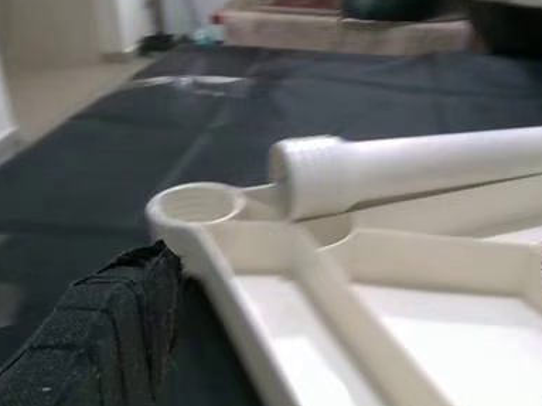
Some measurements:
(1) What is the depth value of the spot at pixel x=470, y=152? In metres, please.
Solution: 0.337 metres
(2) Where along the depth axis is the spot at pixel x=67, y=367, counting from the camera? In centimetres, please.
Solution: 6.8 centimetres
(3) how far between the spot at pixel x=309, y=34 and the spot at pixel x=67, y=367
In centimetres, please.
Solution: 112.4 centimetres
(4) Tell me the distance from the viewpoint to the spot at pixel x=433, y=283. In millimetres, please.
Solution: 296 millimetres
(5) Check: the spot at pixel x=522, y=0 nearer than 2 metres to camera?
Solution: yes
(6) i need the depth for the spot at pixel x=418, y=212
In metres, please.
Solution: 0.335 metres
